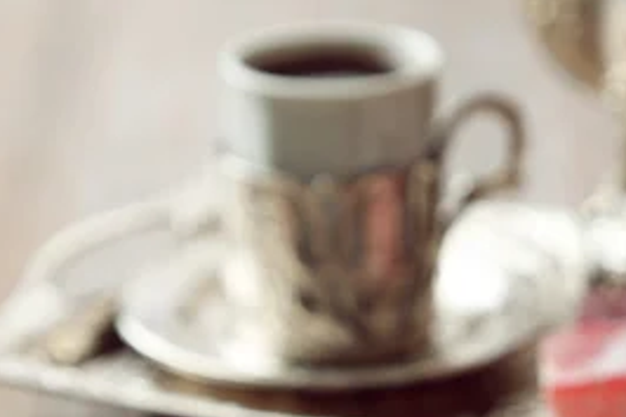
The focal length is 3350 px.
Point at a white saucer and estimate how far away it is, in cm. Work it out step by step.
Pixel: (471, 307)
Opposite edges: (128, 340), (580, 279)
Size in the image = sqrt((580 - 128)^2 + (340 - 279)^2) = 456 px
Actual size ≈ 12.3 cm
Distance = focal length * actual size / size in the image = 3350 * 12.3 / 456 = 90.4 cm
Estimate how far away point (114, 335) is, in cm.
88.4
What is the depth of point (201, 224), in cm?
96.0
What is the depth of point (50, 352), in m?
0.87
